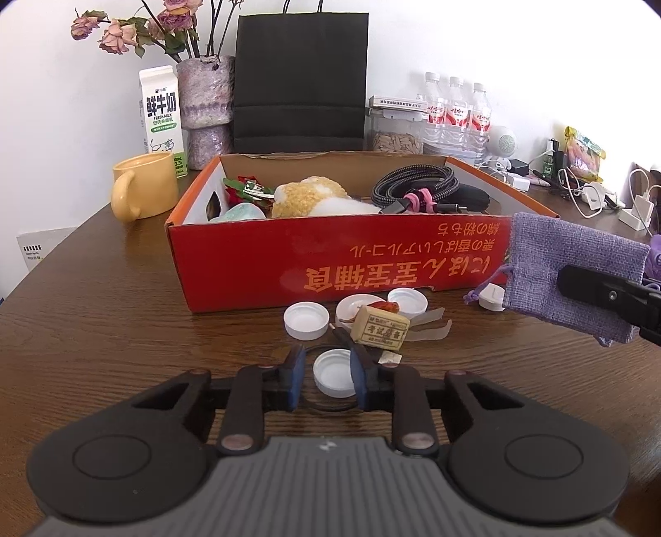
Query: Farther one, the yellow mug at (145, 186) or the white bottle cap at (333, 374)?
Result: The yellow mug lies farther out.
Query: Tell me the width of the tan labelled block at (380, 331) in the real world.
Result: Something like 23 mm.
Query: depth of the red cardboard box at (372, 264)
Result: The red cardboard box at (372, 264) sits about 214 mm away.
